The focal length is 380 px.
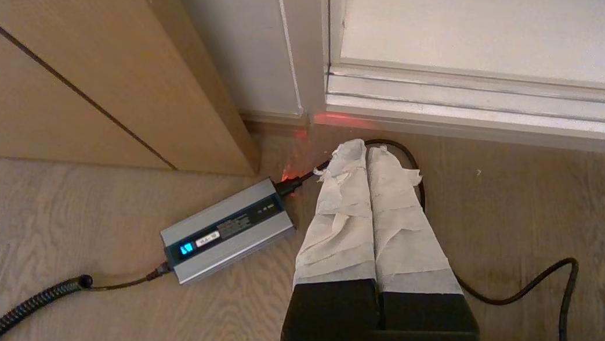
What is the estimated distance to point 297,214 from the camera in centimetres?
75.7

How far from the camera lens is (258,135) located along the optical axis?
0.811 meters

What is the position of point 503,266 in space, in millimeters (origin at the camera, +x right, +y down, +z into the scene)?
(382, 183, 701)

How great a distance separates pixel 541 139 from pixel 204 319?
0.755m

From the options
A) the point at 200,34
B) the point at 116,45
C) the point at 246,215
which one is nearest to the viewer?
the point at 116,45

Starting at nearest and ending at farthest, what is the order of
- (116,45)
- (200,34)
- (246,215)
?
(116,45)
(200,34)
(246,215)

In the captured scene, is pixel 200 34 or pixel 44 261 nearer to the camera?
pixel 200 34

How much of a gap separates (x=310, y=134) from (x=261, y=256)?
269mm

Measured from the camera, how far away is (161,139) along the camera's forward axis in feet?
2.020

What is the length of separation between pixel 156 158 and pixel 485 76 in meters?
0.659

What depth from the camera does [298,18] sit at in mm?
500

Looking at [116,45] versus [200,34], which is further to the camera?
[200,34]

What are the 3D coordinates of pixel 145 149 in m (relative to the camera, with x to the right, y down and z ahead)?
(-0.271, -0.037, 0.669)

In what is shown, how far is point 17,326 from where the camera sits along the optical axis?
0.740m

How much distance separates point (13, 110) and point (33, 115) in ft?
0.086

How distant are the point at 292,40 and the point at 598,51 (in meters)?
0.654

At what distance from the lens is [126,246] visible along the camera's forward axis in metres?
0.758

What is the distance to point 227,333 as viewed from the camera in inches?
27.48

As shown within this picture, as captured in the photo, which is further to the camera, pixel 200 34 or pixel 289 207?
pixel 289 207

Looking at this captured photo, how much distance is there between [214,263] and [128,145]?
25.0 centimetres

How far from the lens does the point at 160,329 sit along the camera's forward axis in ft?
2.326

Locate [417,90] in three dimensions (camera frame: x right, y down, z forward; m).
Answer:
(0.229, -0.160, 0.748)

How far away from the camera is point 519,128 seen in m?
0.727
